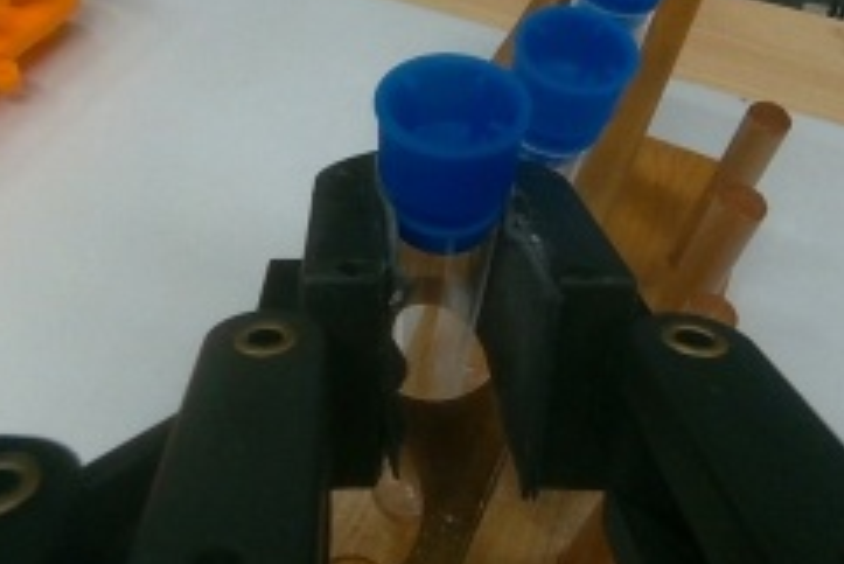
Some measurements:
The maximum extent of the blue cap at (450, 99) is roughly 2.0 cm.
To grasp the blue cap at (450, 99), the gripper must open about 1.3 cm.
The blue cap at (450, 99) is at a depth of 7.6 cm.
